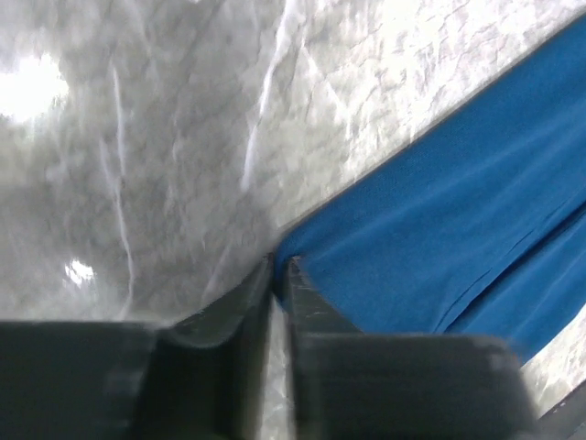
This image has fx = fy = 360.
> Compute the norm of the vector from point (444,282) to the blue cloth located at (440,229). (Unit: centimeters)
3.8 centimeters or so.
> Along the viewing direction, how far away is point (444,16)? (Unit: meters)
It's 0.146 meters away.
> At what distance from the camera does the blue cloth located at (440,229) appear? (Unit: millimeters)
Around 185 millimeters.
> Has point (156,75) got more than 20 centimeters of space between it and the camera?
no
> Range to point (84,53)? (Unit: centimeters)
I'd estimate 10.2 centimeters.
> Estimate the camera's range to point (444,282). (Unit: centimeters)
That's 20.4 centimeters.
